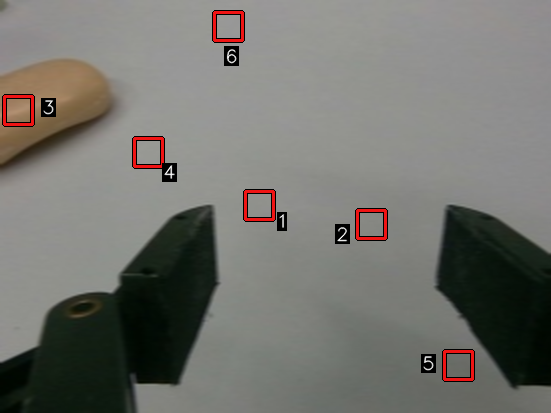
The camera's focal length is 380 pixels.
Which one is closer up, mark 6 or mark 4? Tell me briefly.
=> Mark 4 is nearer.
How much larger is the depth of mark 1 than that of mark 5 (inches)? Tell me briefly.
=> Depth difference is 2.0 inches.
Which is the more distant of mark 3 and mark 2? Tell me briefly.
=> Mark 3 is further away.
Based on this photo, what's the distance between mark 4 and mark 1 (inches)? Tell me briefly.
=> roughly 2.8 inches
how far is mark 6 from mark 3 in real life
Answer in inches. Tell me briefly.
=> About 6.2 inches.
